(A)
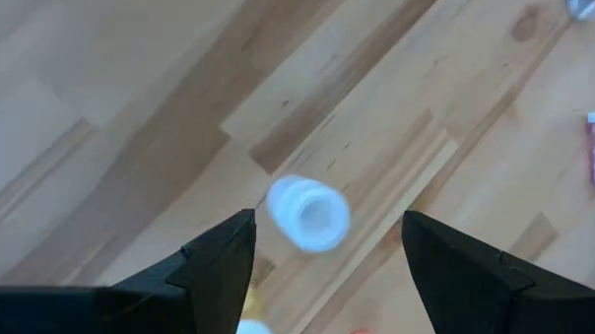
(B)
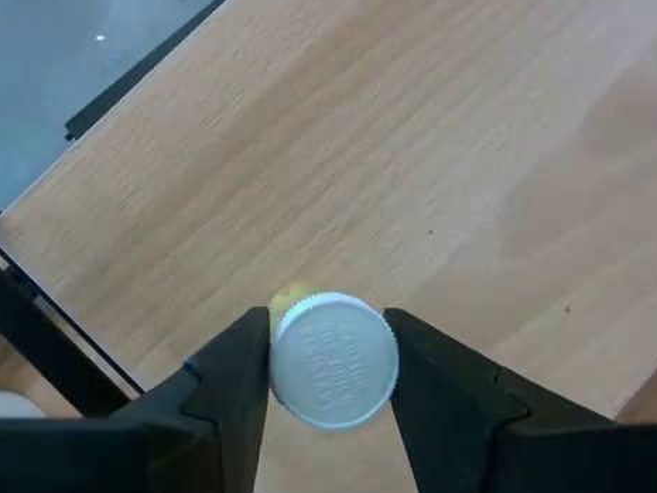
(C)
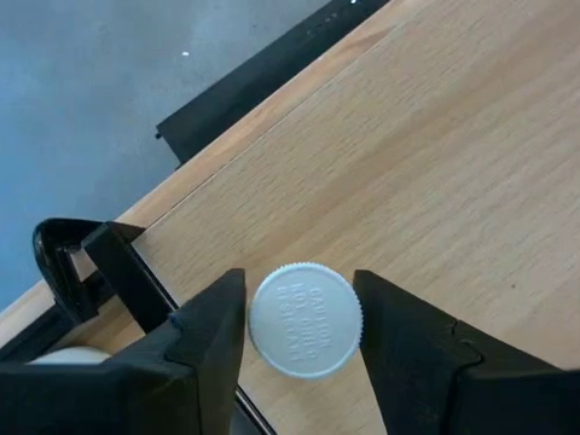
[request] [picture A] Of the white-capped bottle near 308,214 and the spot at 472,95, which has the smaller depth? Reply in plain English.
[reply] The white-capped bottle near 308,214.
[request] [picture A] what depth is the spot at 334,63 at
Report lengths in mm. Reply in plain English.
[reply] I'd say 204mm.
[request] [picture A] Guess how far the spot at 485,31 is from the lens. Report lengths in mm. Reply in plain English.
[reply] It's 232mm away.
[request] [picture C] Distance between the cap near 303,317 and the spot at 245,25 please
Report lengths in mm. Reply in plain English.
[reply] Just about 1277mm.
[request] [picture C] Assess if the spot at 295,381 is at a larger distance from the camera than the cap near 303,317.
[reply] yep
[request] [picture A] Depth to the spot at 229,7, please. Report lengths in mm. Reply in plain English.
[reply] The spot at 229,7 sits about 186mm away.
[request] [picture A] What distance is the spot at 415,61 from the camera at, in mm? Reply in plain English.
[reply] Roughly 218mm from the viewpoint.
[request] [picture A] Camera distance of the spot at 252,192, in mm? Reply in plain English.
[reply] About 195mm.
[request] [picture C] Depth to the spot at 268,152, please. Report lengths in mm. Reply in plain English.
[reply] 156mm, roughly.
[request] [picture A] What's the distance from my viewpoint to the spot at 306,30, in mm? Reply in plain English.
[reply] It's 199mm away.
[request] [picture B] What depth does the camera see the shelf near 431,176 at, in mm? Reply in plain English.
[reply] The shelf near 431,176 sits about 161mm away.
